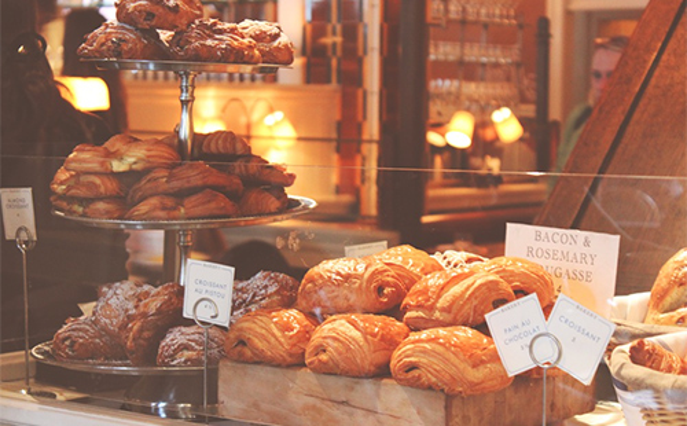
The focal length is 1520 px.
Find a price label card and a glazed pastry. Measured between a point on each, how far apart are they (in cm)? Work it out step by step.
Price label card: at (570, 260), depth ≈ 170.3 cm
Glazed pastry: at (449, 362), depth ≈ 162.1 cm
Offset in the image plane ≈ 17.7 cm
Depth offset = 170.3 - 162.1 = 8.2 cm
Distance = sqrt(offset in the image plane^2 + depth offset^2) = sqrt(17.7^2 + 8.2^2) = 19.5 cm
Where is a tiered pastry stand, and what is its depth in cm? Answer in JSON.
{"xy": [172, 241], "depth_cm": 217.4}
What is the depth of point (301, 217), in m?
1.943
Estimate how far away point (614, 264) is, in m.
1.694
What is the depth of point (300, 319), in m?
1.768
